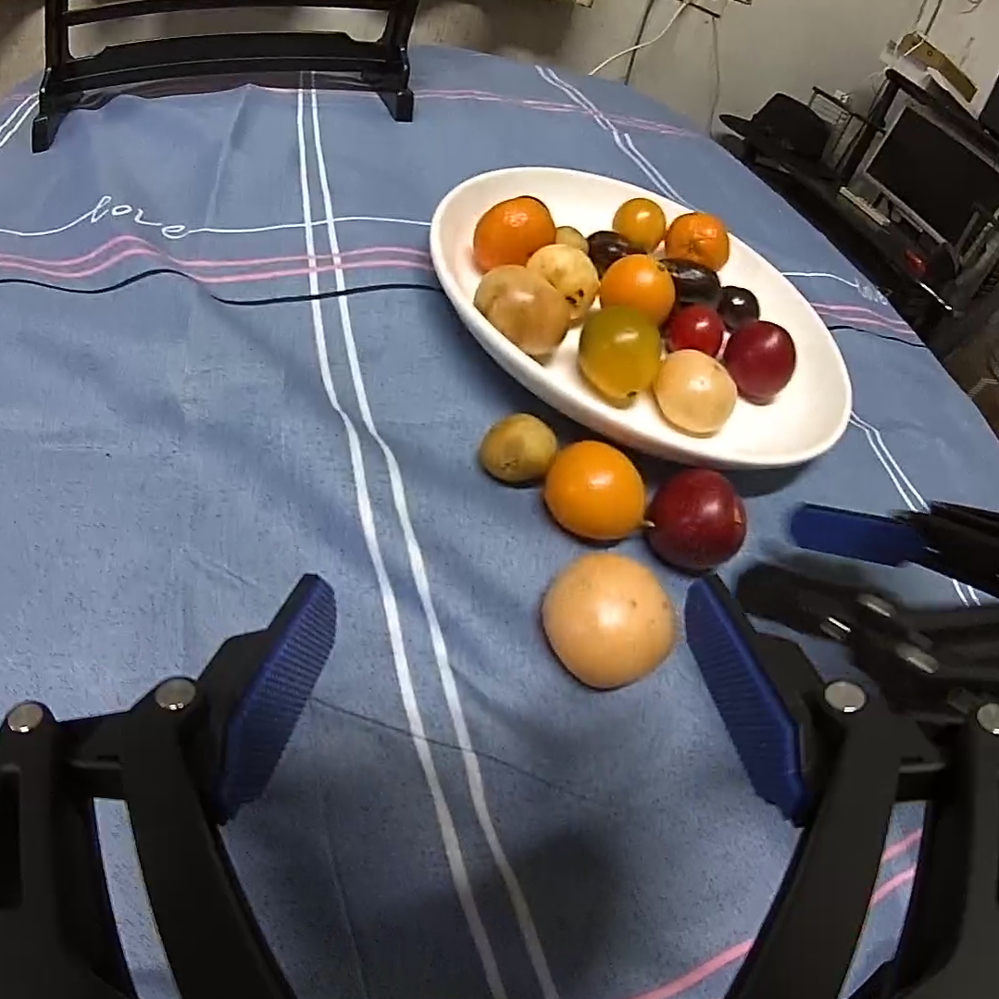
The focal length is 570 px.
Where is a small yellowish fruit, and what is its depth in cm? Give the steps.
Location: (518, 448)
Edges: (500, 482), (535, 416)
Span in the image = sqrt((535 - 500)^2 + (482 - 416)^2) = 75 px
True span: about 2.8 cm
Depth = focal length * true span / span in the image = 570 * 2.8 / 75 = 21.3 cm
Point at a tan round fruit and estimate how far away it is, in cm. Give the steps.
Location: (608, 618)
Edges: (557, 658), (660, 580)
Span in the image = sqrt((660 - 557)^2 + (658 - 580)^2) = 129 px
True span: about 4.0 cm
Depth = focal length * true span / span in the image = 570 * 4.0 / 129 = 17.7 cm
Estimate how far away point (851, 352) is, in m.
0.37
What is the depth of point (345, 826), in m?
0.12
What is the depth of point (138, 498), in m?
0.17
